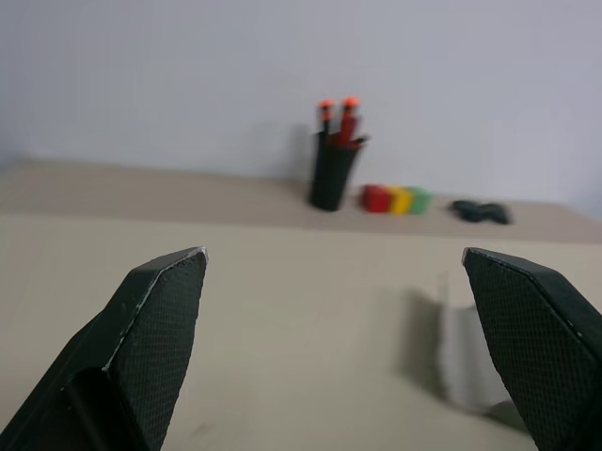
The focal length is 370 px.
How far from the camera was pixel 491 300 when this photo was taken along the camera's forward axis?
87mm

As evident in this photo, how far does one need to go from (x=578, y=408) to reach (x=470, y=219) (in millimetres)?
697

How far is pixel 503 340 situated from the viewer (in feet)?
0.267

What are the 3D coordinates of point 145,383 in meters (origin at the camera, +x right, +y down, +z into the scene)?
(-0.027, 0.028, 0.066)

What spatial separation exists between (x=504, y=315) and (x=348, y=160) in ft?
1.672

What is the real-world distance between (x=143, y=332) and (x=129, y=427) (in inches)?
0.62

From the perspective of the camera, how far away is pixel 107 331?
62 mm

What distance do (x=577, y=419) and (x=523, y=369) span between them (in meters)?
0.014

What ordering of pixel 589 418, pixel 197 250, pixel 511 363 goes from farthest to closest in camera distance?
1. pixel 197 250
2. pixel 511 363
3. pixel 589 418

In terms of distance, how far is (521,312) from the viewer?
7.5 centimetres

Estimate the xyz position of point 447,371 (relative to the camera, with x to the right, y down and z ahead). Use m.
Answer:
(0.133, 0.129, 0.329)

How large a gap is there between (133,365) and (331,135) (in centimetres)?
53.5

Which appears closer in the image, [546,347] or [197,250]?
[546,347]

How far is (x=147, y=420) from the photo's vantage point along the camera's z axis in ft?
0.217

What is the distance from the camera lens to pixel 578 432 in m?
0.060

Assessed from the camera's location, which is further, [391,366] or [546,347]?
[391,366]

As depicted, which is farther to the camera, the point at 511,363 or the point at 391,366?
the point at 391,366

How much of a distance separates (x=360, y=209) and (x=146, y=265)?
587 millimetres

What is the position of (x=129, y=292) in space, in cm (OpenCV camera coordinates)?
(-3.2, 1.2, 7.0)

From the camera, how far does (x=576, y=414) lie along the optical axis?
2.39 inches

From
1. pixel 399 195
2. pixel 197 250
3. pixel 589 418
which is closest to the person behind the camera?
pixel 589 418

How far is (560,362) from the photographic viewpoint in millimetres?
64

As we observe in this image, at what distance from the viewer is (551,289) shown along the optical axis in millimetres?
70
